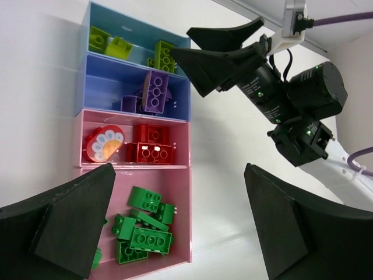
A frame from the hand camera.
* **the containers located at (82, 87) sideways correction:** 134 mm to the left.
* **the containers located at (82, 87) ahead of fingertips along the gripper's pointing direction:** 167 mm.
